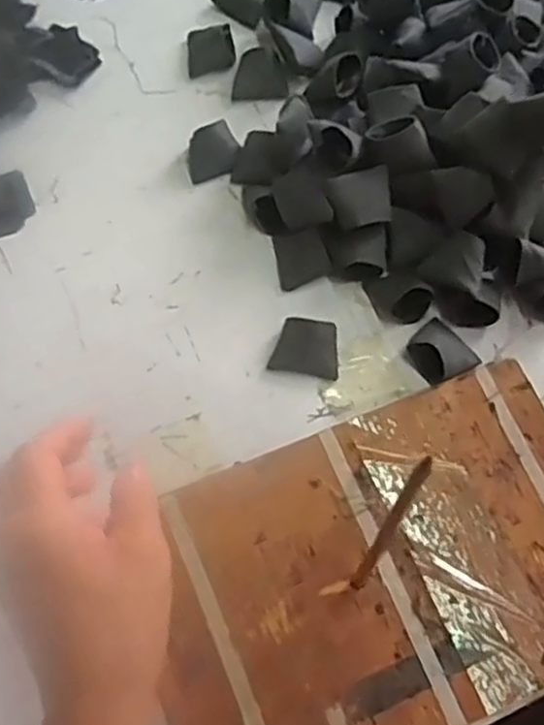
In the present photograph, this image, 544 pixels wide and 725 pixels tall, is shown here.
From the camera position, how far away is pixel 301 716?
389mm

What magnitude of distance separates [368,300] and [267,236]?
87 millimetres

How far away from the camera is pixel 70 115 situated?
0.56 meters

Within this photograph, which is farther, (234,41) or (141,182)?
(234,41)

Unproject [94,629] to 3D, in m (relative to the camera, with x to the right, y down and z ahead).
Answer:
(-0.065, 0.099, 0.277)

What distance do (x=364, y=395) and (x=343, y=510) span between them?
0.08 metres

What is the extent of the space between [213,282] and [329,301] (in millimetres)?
80

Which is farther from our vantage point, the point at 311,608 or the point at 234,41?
the point at 234,41

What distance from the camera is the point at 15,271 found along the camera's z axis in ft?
1.66

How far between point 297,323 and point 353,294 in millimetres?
55

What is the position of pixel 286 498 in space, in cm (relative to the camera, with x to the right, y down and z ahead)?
(0.9, 8.0, 43.1)

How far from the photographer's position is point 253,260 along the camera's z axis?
1.678 ft

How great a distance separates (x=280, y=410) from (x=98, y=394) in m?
0.12

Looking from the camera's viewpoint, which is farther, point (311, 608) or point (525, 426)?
point (525, 426)

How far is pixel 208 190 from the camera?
1.752 feet

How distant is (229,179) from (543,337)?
249mm

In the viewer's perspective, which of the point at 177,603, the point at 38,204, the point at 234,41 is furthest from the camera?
the point at 234,41

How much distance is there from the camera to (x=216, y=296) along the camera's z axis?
1.641 ft

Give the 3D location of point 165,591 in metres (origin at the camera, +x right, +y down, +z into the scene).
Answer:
(-0.042, 0.092, 0.298)

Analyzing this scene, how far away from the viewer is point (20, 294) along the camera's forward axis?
19.63 inches

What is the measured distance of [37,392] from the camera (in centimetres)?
47.0

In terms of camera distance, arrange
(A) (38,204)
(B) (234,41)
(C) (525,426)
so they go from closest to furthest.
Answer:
(C) (525,426) < (A) (38,204) < (B) (234,41)

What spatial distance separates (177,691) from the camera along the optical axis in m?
0.39
